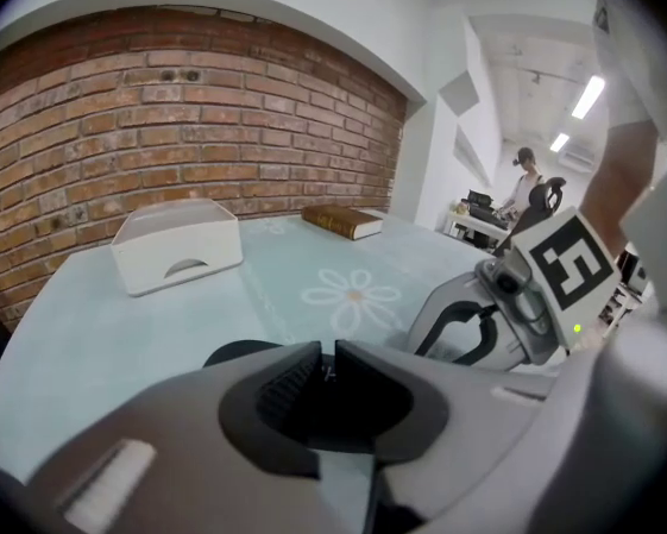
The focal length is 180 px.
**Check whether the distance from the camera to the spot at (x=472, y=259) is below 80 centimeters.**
yes

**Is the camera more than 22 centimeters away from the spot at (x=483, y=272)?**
no

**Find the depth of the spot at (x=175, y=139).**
roughly 31 centimeters

